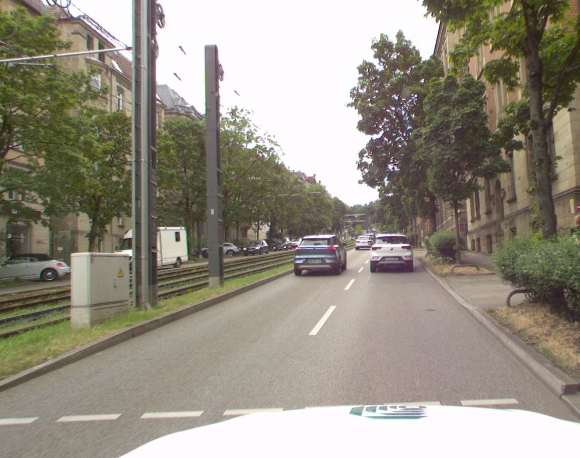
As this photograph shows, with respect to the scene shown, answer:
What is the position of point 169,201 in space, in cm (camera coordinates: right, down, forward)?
(-1025, -242, 4537)

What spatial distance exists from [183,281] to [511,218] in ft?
45.3

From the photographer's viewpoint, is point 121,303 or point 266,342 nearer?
point 266,342

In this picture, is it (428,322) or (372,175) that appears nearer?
(428,322)

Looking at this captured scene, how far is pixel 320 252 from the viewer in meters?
17.2

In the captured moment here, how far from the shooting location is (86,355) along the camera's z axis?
22.2ft

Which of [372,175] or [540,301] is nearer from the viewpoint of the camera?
[540,301]

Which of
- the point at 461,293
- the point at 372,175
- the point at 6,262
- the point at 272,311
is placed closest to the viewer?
the point at 272,311

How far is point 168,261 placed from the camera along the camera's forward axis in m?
31.5

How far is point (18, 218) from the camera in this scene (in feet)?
93.6

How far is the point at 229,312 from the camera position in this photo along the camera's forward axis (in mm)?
9952

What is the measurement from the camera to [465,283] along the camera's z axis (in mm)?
12473

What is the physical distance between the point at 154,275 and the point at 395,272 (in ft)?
34.5

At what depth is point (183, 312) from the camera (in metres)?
9.69

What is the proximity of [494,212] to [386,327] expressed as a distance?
54.6ft

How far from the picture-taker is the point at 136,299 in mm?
10362

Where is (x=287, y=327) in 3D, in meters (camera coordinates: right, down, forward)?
(0.02, 1.66, 8.21)

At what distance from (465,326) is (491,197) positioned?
54.0 ft

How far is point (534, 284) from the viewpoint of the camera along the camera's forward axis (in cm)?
577

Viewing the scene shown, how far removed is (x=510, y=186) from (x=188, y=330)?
15600 mm

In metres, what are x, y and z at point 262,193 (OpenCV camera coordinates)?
(-2.75, -4.23, 59.11)

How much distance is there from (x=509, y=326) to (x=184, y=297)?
348 inches

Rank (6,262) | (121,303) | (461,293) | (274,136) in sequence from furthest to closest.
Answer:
(274,136) > (6,262) > (461,293) > (121,303)
